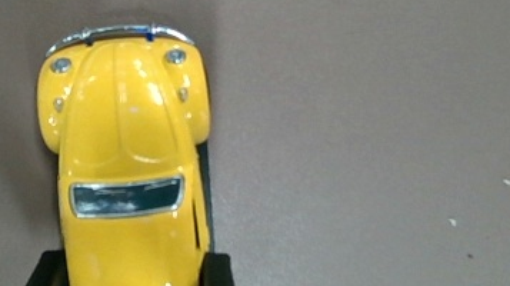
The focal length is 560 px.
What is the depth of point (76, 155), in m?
0.132
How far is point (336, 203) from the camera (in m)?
0.178
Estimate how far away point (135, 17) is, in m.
0.159
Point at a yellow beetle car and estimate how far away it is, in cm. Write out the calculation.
Location: (122, 89)
Edges: (59, 209), (207, 195)
Apparent size = √((207 - 59)² + (209 - 195)²) = 149 px
Actual size ≈ 3.7 cm
Depth = focal length · actual size / apparent size = 560 · 3.7 / 149 = 13.9 cm
